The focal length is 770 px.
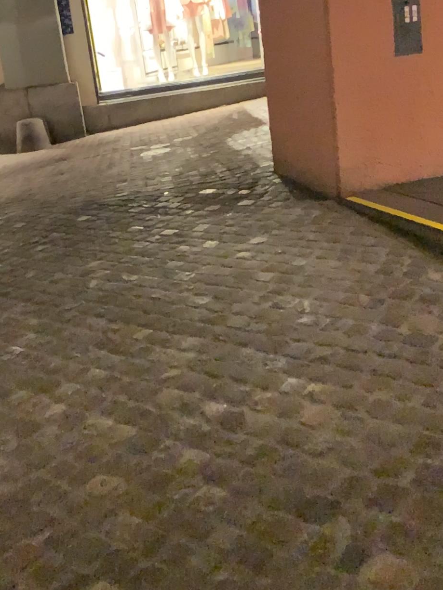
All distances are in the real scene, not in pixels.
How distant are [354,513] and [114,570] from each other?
0.60 metres

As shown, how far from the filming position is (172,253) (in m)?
3.92

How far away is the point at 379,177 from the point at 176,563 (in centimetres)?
294

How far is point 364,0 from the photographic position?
401 cm

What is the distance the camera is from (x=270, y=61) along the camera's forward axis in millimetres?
4496

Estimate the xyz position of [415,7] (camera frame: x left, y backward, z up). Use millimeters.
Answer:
(-1036, -4096, 1539)

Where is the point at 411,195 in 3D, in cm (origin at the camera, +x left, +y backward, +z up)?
(-99, -405, 52)

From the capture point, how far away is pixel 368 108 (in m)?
4.19

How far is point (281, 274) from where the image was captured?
3.39 meters

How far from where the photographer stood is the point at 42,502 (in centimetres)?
220

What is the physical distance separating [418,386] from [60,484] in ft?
3.63

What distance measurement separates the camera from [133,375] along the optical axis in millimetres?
2793

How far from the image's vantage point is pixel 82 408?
8.68ft

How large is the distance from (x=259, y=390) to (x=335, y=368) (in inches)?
10.3

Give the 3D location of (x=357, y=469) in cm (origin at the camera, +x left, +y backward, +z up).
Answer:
(-36, -208, -46)

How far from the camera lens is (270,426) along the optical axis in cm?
234
